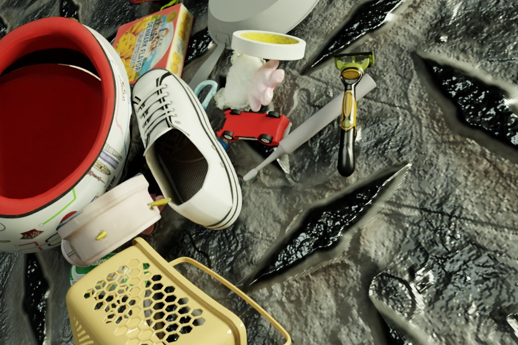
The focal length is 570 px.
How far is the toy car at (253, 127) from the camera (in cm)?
71.1
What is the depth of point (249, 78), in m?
0.72
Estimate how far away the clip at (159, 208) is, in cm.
75.0
